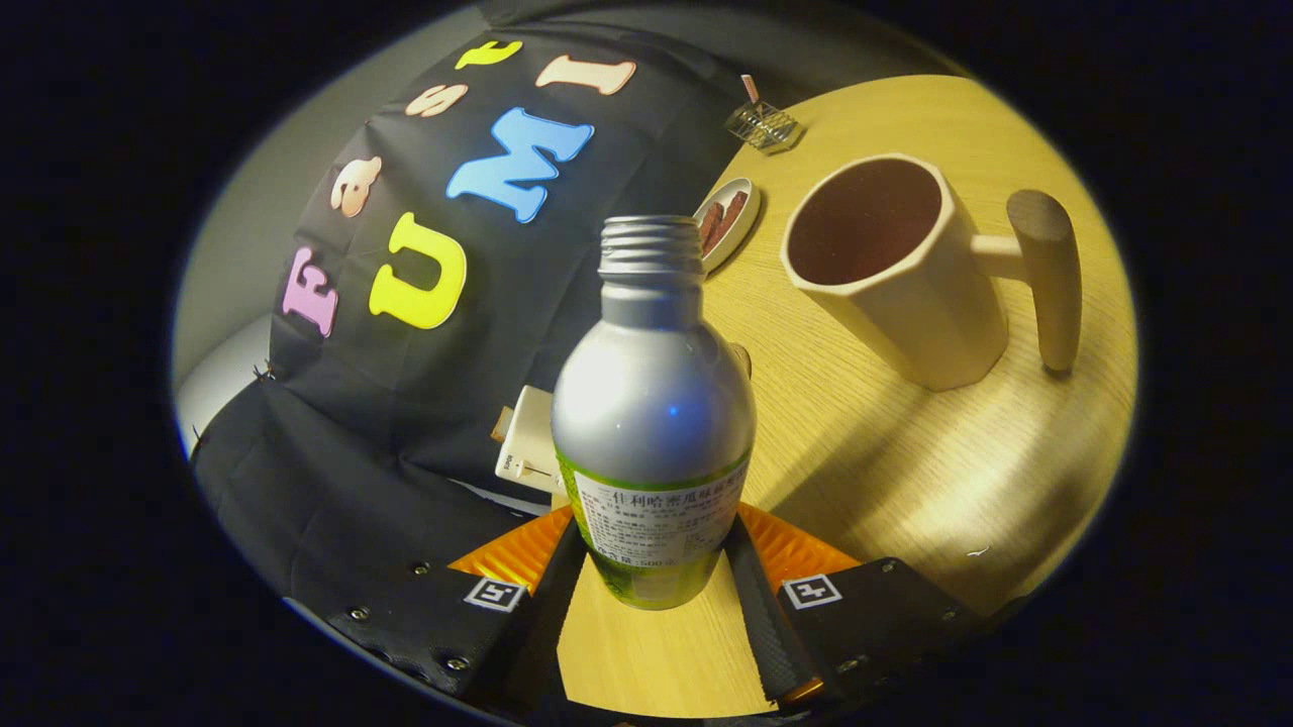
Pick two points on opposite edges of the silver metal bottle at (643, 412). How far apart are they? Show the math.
Actual span ≈ 5.6 cm
Opposite edges: (552, 412), (754, 412)
Span in pixels = 754 - 552 = 202 px
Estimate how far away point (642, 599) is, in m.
0.120
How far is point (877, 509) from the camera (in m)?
0.140
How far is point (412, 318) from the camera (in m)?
0.662
